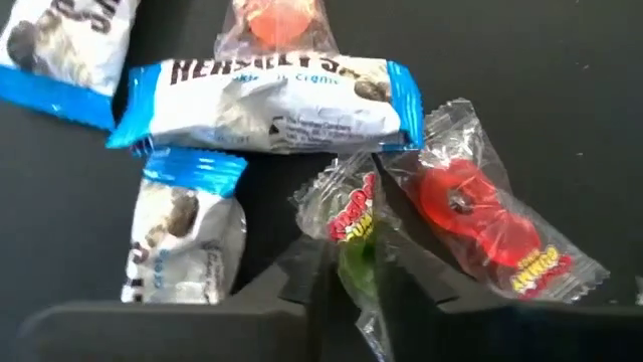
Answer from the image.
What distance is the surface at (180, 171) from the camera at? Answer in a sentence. The depth of the surface at (180, 171) is 8.7 cm.
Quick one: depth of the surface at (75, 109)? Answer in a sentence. Seen from the camera, the surface at (75, 109) lies at a depth of 9.3 cm.
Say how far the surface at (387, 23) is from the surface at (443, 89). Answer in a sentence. The surface at (387, 23) and the surface at (443, 89) are 3.0 cm apart.
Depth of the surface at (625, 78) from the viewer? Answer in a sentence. In this image, the depth of the surface at (625, 78) is roughly 12.6 cm.
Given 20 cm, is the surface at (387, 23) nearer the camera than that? yes
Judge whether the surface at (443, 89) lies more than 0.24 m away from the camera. no
